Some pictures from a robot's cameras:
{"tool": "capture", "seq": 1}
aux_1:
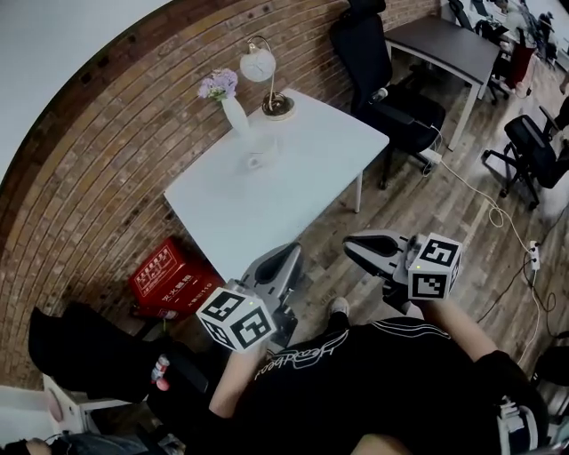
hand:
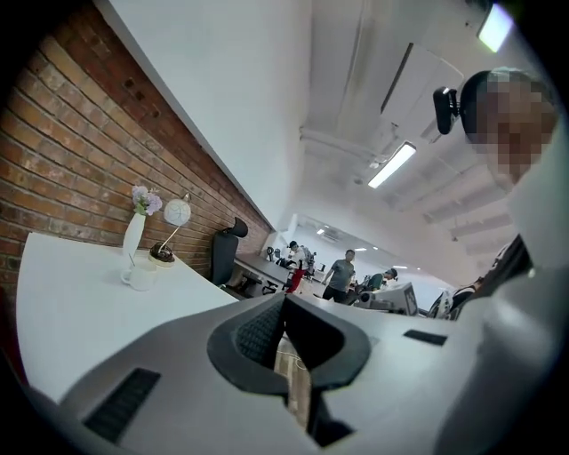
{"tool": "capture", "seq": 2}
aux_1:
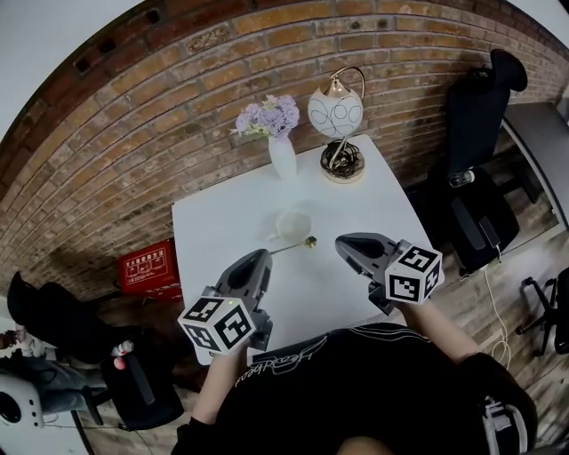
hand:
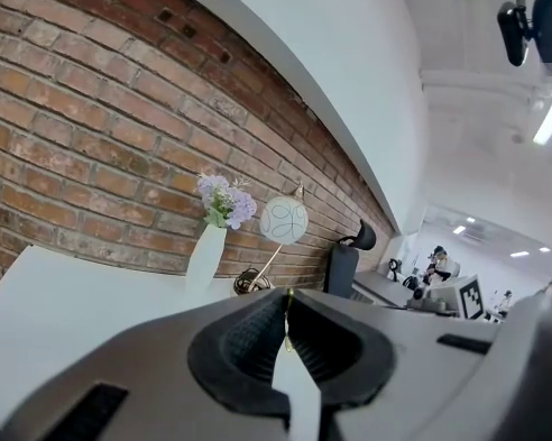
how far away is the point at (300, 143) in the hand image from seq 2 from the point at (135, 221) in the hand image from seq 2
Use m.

0.59 meters.

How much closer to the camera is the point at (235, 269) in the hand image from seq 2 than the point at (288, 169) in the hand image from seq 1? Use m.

1.46 meters.

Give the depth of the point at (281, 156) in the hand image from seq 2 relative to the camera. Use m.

0.57 meters.

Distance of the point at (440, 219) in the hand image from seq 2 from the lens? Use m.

2.94 meters.

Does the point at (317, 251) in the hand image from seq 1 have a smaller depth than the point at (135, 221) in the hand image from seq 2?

No.

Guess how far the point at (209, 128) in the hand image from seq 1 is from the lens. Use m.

0.53 meters.

